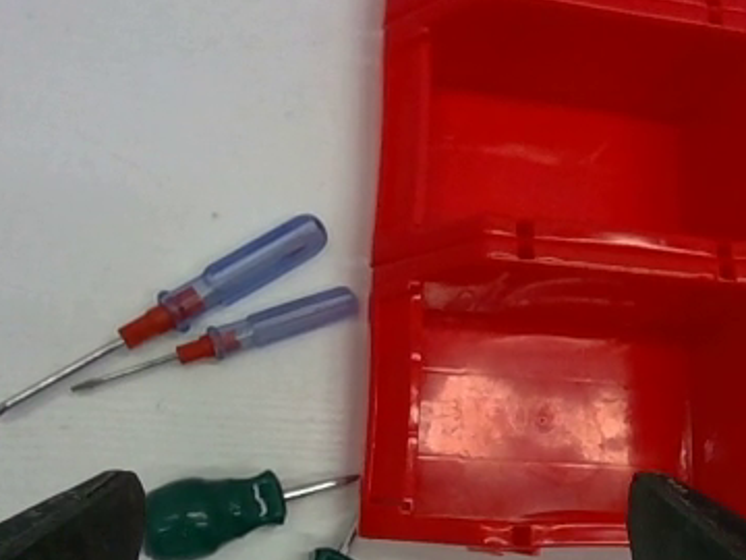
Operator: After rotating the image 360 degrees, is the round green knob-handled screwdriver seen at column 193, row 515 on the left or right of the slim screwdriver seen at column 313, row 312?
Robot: left
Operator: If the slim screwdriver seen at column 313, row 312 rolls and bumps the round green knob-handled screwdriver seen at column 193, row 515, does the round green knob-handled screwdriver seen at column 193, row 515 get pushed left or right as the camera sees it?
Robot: left
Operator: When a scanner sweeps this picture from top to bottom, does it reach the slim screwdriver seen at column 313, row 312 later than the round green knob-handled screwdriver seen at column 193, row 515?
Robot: no
